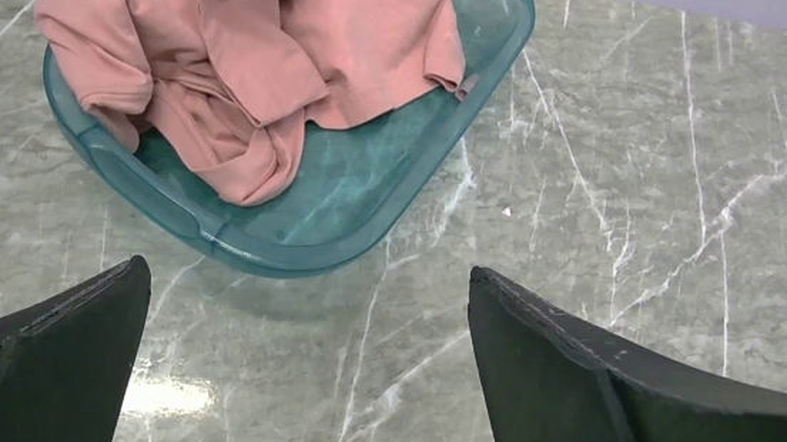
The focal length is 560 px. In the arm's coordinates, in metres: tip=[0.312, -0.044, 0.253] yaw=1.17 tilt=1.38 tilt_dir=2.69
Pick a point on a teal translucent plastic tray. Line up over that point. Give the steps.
Teal translucent plastic tray: at (364, 174)
Going straight down, the gripper lands at: (233, 410)
Error right in the image ≈ 0.088 m
Error up in the image ≈ 0.185 m
Image right, in the arm's axes = (cos(yaw), sin(yaw)) = (cos(1.17), sin(1.17)) = (0.390, 0.921)
Image up, in the arm's axes = (-sin(yaw), cos(yaw)) = (-0.921, 0.390)
Move = error right × image right + error up × image up = 0.088 × (0.390, 0.921) + 0.185 × (-0.921, 0.390) = (-0.136, 0.153) m
New position = tip + move = (0.312, -0.044) + (-0.136, 0.153) = (0.176, 0.109) m
Distance to move = √((-0.136)² + 0.153²) = 0.205 m
Already lined up (within 0.02 m)? 0.205 ≥ 0.02, so no
